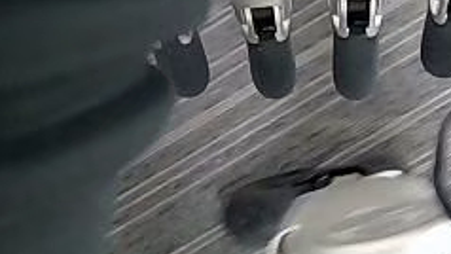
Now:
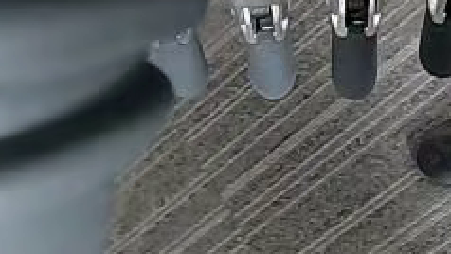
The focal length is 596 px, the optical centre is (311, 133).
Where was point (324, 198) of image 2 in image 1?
[124, 245]
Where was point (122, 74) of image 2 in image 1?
on the gripper
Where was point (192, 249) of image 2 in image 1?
out of view
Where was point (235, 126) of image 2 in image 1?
hidden
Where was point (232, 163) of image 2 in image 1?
hidden
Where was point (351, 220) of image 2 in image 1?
out of view
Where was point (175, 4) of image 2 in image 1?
on the gripper
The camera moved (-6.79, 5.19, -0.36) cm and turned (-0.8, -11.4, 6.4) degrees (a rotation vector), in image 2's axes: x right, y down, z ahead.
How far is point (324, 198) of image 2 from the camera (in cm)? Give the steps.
Same point in image 1: (124, 245)
Lens distortion: small
Corrected for the turn = (124, 245) rotated by (0.8, 11.4, -6.4) degrees = (261, 245)
Disparity in x = 261 - 324 = -63 px
Pixels from centre = 261 - 311 = -50 px
Depth = (focal length × move right - pixels from centre × move ahead) / disparity = (596 × (-6.79) - (-50) × (-0.36)) / (-63) = (-4046.84 - 18) / (-63) = -4064.84 / (-63) = 64.5 cm
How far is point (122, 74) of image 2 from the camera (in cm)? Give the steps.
Same point in image 1: it moves with the camera, so can't triangulate
Depth ≈ 6.1 cm
